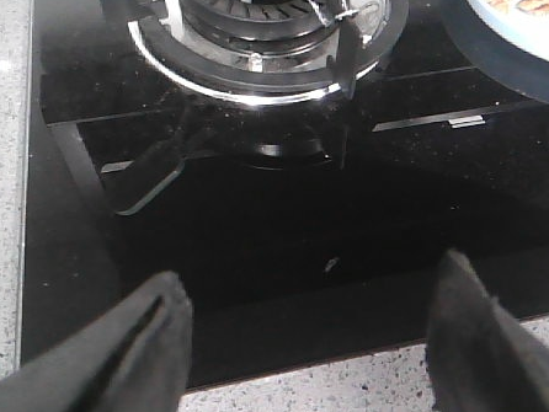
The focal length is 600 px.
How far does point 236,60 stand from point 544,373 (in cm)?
30.5

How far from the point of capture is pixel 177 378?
0.369 feet

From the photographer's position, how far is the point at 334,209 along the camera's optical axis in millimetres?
319

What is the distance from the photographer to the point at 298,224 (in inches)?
12.41

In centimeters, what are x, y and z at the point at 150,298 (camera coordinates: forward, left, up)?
(10.4, 2.0, -1.5)

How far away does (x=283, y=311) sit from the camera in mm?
290

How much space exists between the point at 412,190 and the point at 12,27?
272mm

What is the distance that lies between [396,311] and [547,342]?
7.2 centimetres

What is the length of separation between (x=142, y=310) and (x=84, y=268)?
217mm

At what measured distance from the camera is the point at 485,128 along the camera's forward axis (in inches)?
13.71

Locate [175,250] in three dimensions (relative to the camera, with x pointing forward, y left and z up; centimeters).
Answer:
(30.8, 4.9, -2.2)

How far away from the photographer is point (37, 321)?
0.291m

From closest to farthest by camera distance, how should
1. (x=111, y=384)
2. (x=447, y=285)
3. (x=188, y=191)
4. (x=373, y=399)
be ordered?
(x=111, y=384) → (x=447, y=285) → (x=373, y=399) → (x=188, y=191)

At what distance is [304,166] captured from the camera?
33.4 centimetres

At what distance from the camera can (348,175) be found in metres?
0.331

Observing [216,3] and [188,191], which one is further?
[216,3]

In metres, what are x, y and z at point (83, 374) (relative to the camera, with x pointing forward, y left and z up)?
(0.080, 0.024, -0.021)

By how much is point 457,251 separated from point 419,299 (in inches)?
1.38

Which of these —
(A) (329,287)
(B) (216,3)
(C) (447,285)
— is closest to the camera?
(C) (447,285)

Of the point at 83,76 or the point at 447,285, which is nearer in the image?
the point at 447,285

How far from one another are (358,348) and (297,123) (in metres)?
0.137

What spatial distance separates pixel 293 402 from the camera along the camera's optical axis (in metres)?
0.271

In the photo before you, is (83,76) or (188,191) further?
(83,76)
